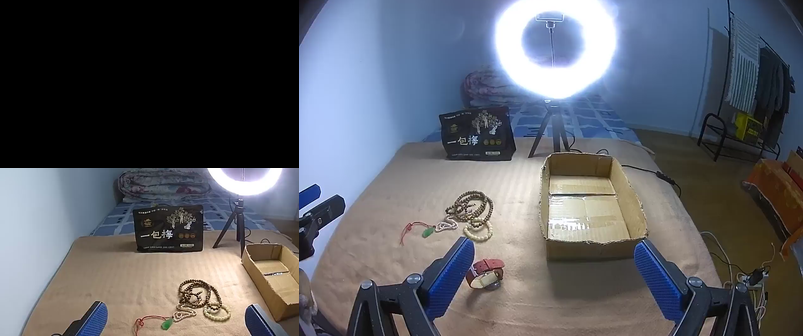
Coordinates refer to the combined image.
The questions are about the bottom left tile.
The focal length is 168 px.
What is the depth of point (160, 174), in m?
1.12
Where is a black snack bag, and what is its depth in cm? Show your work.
Position in the image: (169, 229)
Endpoints: (134, 229), (203, 228)
Apparent size = √((203 − 134)² + (229 − 228)²) = 69 px
Physical size ≈ 23.7 cm
Distance = focal length × physical size / apparent size = 168 × 23.7 / 69 = 57.7 cm
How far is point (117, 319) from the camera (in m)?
0.35
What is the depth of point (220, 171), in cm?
44.9
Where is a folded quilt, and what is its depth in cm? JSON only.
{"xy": [163, 180], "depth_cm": 114.7}
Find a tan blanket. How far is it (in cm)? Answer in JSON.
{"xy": [132, 281], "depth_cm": 46.0}
